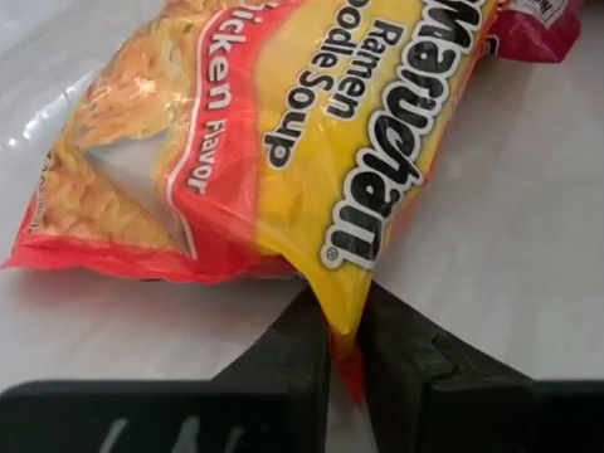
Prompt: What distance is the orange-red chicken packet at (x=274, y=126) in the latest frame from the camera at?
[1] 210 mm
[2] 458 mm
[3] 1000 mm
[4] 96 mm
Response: 4

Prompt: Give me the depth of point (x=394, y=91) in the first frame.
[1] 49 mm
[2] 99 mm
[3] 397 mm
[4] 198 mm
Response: 2

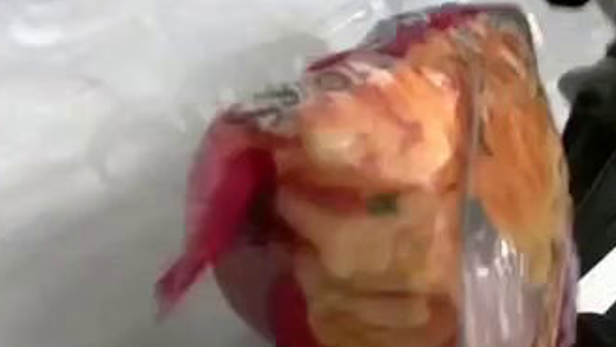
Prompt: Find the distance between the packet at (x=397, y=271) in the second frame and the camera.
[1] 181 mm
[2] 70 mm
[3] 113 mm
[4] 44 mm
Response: 2

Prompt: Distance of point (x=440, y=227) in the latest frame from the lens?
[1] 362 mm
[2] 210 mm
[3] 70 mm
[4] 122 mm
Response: 3

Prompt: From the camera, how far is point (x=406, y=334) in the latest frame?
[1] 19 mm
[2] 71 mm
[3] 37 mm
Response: 2

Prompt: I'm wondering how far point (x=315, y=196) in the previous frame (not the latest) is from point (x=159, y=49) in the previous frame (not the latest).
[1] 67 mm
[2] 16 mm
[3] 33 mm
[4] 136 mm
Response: 1

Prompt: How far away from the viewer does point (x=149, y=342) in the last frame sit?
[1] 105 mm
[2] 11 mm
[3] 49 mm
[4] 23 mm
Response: 1

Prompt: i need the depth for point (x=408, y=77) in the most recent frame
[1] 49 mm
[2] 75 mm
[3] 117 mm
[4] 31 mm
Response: 2

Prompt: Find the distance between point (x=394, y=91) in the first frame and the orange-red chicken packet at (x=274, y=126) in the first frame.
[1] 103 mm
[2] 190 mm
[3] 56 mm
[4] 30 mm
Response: 4

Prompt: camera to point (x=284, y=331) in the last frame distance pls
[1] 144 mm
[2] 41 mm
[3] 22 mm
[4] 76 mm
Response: 4

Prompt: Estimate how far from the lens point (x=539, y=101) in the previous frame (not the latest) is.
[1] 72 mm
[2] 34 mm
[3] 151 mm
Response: 3

